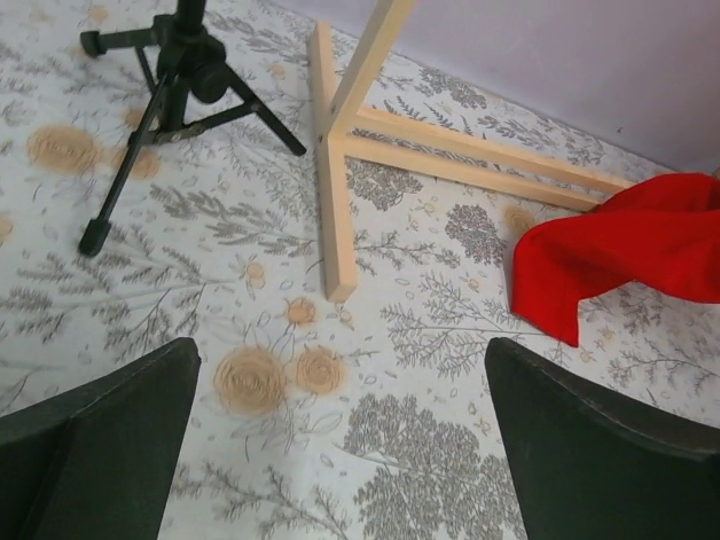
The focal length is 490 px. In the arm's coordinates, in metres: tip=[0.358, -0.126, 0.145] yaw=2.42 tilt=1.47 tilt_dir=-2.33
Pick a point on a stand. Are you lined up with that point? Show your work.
Stand: pixel (196, 73)
Where the gripper would land if lowered straight down: (246, 450)
Gap right in the picture ≈ -0.067 m
Gap up in the picture ≈ 0.169 m
Picture right, in the arm's axes = (cos(yaw), sin(yaw)) = (cos(2.42), sin(2.42)) = (-0.751, 0.661)
Picture up, in the arm's axes = (-sin(yaw), cos(yaw)) = (-0.661, -0.751)
Move = gap right × picture right + gap up × picture up = -0.067 × (-0.751, 0.661) + 0.169 × (-0.661, -0.751) = (-0.061, -0.171) m
New position = tip + move = (0.358, -0.126) + (-0.061, -0.171) = (0.297, -0.297) m
Distance to move = √((-0.061)² + (-0.171)²) = 0.182 m
Lined up (within 0.02 m)? 0.182 ≥ 0.02, so no
